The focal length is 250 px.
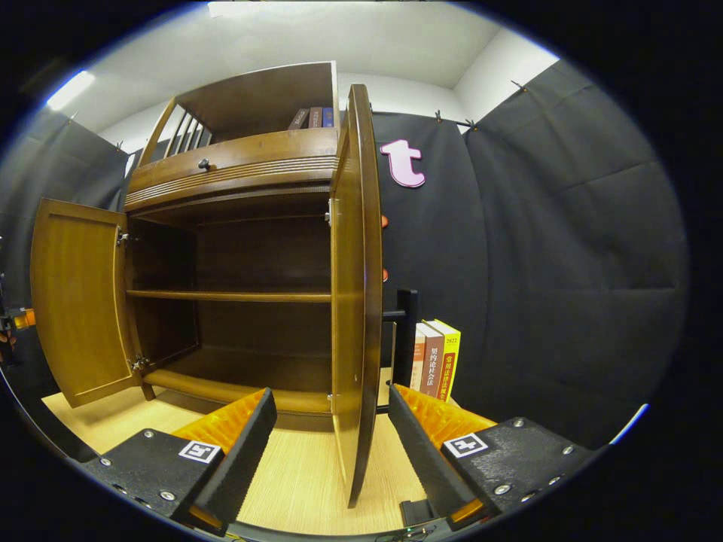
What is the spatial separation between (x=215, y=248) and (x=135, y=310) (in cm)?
39.4

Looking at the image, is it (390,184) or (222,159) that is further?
(390,184)

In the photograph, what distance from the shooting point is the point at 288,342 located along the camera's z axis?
2.491 ft

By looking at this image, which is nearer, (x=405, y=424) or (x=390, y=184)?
(x=405, y=424)

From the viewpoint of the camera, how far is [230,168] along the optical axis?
413 mm

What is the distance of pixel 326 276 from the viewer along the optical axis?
75.7 centimetres

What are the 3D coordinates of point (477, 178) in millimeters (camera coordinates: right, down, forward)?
(610, -532, 1062)

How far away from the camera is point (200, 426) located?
0.075m

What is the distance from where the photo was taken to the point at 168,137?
35.96 inches

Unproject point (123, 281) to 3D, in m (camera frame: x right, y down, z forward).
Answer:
(-0.602, 0.025, 0.392)

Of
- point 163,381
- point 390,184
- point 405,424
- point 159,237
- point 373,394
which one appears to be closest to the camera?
point 405,424

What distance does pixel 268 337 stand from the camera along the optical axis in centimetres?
75.9

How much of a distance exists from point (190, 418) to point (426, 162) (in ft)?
4.691

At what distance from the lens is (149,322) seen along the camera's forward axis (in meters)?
0.485

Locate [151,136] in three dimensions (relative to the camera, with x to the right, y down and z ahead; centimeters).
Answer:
(-63.8, -50.5, 42.1)

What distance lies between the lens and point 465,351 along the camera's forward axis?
970 millimetres

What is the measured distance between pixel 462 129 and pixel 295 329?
1478 millimetres

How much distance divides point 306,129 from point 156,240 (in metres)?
0.573

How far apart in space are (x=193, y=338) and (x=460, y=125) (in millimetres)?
1813

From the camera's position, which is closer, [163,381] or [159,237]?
[163,381]

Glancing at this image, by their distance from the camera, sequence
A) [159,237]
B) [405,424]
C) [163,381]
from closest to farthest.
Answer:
[405,424]
[163,381]
[159,237]

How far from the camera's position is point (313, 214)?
2.324 feet

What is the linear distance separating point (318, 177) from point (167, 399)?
0.794 metres
